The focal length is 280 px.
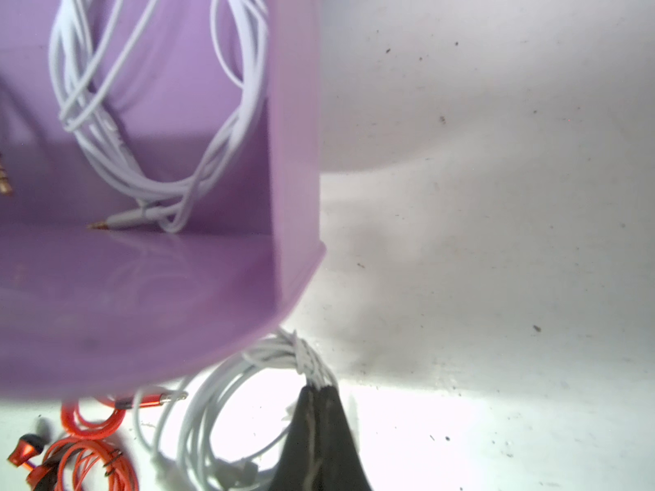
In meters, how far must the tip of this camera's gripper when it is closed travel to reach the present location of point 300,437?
0.025

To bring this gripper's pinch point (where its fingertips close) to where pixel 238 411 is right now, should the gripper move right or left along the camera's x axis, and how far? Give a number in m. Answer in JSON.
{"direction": "left", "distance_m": 0.043}

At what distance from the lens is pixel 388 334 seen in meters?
0.134

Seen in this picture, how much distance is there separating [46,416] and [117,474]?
64 millimetres

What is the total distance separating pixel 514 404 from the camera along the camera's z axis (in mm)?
127

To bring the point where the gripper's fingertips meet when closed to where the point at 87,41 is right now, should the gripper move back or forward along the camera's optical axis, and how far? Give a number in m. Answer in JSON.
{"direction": "back", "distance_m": 0.020}

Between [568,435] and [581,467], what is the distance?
13mm

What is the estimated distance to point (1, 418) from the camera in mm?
172

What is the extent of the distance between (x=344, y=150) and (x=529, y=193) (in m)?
0.084

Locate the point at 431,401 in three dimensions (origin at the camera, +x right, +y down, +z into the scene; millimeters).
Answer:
(48, 68, 132)

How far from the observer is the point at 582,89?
0.403ft

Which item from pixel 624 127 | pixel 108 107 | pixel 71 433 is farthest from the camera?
pixel 71 433

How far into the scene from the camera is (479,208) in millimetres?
129

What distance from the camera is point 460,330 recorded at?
13.0cm

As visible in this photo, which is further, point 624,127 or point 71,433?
point 71,433

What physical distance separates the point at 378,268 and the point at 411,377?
0.165ft

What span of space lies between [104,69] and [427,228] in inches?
5.19

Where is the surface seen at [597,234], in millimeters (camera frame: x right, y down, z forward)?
(113, -4, 122)

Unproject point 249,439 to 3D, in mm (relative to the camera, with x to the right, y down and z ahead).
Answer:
(-42, 97, 146)

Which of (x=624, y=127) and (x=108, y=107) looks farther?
(x=624, y=127)

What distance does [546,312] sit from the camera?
125 mm

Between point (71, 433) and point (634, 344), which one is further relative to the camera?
point (71, 433)

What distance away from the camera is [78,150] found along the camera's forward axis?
0.084 metres

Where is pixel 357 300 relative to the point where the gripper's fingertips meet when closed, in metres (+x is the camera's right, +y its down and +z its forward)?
(0.020, -0.025, 0.041)

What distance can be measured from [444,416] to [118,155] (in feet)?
0.533

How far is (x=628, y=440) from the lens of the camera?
0.400ft

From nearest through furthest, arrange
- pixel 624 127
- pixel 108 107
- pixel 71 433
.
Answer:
pixel 108 107, pixel 624 127, pixel 71 433
